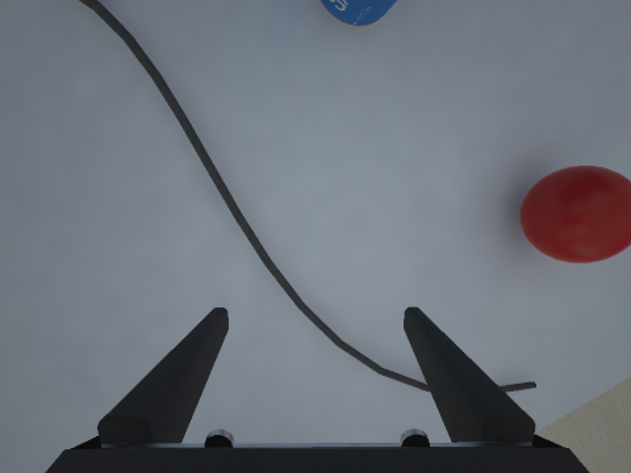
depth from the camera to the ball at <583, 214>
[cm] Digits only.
19.7

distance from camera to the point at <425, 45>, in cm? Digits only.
21.5

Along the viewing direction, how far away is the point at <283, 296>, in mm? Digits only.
210

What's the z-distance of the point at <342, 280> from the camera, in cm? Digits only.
22.0

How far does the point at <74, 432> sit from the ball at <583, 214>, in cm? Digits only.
32.4

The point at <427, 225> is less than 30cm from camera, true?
yes

